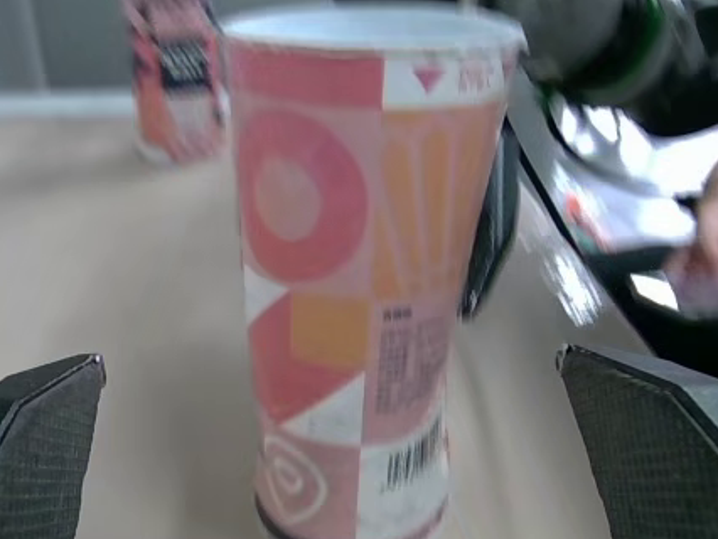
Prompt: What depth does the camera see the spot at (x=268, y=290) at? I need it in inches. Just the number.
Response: 7

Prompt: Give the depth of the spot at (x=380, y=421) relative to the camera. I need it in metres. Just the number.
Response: 0.18

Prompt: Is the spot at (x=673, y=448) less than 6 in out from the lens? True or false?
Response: True

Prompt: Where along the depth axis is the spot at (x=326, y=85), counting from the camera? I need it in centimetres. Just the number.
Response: 14

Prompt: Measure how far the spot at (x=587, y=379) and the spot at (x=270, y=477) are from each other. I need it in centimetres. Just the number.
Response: 13

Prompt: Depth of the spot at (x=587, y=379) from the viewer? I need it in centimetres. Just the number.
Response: 10

